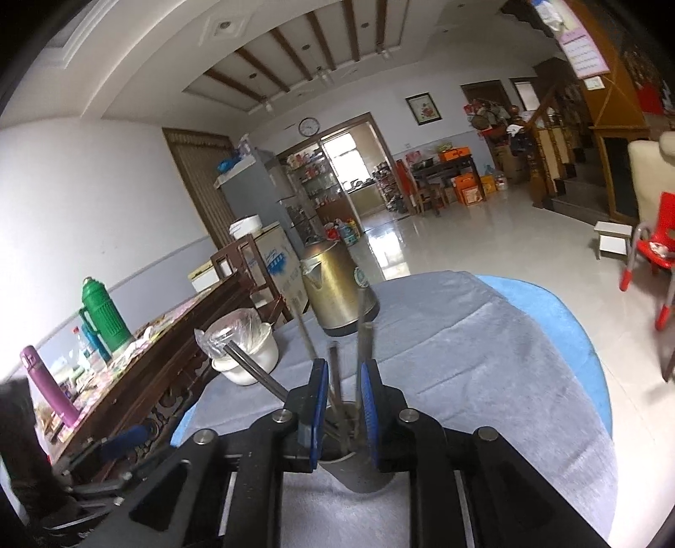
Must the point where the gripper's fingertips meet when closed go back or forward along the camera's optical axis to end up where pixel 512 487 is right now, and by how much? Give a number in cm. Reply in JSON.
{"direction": "back", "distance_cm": 8.5}

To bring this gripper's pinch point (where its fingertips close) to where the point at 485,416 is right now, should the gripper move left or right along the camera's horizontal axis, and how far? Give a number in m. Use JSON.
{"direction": "right", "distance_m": 0.180}

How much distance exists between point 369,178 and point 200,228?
331.5cm

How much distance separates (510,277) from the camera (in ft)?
4.834

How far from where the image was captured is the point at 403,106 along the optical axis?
3469 mm

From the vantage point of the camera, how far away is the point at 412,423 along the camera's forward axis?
7.3cm

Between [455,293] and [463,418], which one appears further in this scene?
[455,293]

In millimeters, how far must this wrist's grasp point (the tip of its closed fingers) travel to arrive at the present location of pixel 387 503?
222

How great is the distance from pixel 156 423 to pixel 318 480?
19.13 inches

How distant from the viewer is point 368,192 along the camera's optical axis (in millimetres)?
4672

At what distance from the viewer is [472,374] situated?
33.5 cm

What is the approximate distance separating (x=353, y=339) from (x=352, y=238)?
3.747 metres

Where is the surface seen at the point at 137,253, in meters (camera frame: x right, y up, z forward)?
(-1.520, 0.331, 1.477)

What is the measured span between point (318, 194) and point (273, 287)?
3.253 m

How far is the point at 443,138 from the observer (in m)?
3.613

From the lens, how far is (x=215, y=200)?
2.614 meters

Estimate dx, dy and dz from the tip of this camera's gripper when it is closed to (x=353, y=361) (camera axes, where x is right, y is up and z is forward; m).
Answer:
(0.023, -0.089, 0.373)

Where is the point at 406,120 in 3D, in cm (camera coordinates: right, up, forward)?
(112.0, 302.1, 358.3)

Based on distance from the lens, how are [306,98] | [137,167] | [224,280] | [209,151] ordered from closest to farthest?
[224,280] → [137,167] → [209,151] → [306,98]

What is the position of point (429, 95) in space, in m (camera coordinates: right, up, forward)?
(1.523, 3.495, 3.293)

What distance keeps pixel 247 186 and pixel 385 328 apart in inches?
109.90

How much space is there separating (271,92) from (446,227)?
310.9 cm

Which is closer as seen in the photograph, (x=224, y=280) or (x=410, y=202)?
(x=224, y=280)

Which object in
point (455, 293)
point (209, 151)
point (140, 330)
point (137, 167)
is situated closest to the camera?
point (455, 293)

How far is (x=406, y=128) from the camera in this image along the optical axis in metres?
3.652

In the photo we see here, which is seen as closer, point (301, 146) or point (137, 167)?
point (137, 167)

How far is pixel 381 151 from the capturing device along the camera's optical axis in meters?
4.150
